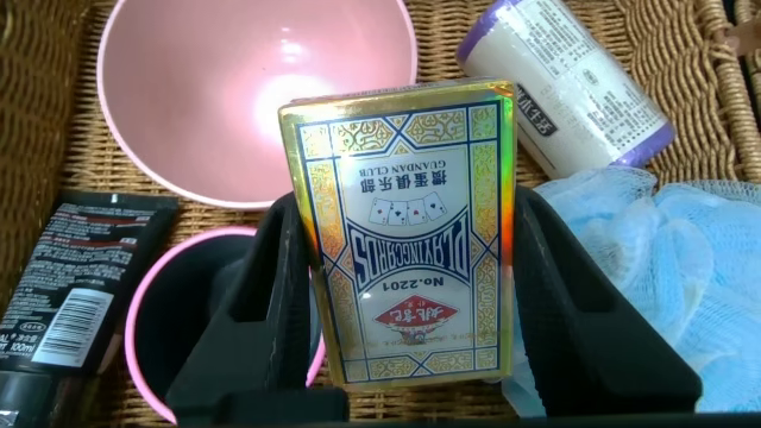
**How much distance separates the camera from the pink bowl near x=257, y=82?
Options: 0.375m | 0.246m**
0.246m

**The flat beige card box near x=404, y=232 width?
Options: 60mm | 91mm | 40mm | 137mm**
60mm

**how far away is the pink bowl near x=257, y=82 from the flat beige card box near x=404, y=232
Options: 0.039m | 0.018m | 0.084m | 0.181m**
0.181m

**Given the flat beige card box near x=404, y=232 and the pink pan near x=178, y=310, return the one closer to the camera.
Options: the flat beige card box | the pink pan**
the flat beige card box

